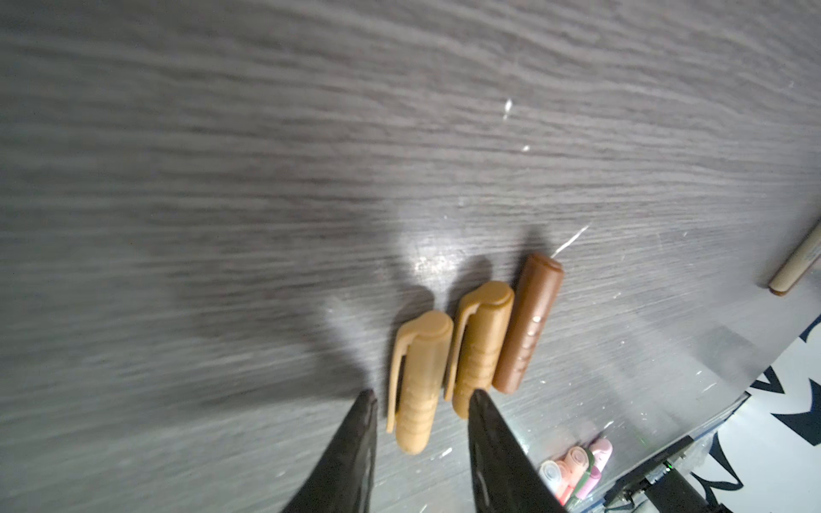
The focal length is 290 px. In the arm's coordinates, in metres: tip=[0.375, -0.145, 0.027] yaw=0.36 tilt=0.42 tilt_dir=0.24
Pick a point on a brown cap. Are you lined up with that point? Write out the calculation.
Brown cap: pixel (529, 323)
Going straight down, the gripper lands at: (417, 408)
Error right in the picture ≈ 0.042 m
Error up in the picture ≈ 0.021 m
Picture right, in the arm's axes = (cos(yaw), sin(yaw)) = (cos(0.36), sin(0.36)) = (0.936, 0.352)
Picture up, in the arm's axes = (-sin(yaw), cos(yaw)) = (-0.352, 0.936)
Move = error right × picture right + error up × picture up = 0.042 × (0.936, 0.352) + 0.021 × (-0.352, 0.936) = (0.032, 0.034) m
New position = tip + move = (0.375, -0.145) + (0.032, 0.034) = (0.407, -0.111) m
Distance to move = √(0.032² + 0.034²) = 0.047 m
Lined up (within 0.02 m)? 0.047 ≥ 0.02, so no
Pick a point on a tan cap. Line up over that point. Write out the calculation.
Tan cap: pixel (420, 381)
Going straight down, the gripper lands at: (417, 408)
Error right in the picture ≈ 0.001 m
Error up in the picture ≈ 0.011 m
Picture right, in the arm's axes = (cos(yaw), sin(yaw)) = (cos(0.36), sin(0.36)) = (0.936, 0.352)
Picture up, in the arm's axes = (-sin(yaw), cos(yaw)) = (-0.352, 0.936)
Move = error right × picture right + error up × picture up = 0.001 × (0.936, 0.352) + 0.011 × (-0.352, 0.936) = (-0.003, 0.011) m
New position = tip + move = (0.375, -0.145) + (-0.003, 0.011) = (0.372, -0.134) m
Distance to move = √((-0.003)² + 0.011²) = 0.011 m
Lined up already (within 0.02 m)? 0.011 < 0.02, so yes
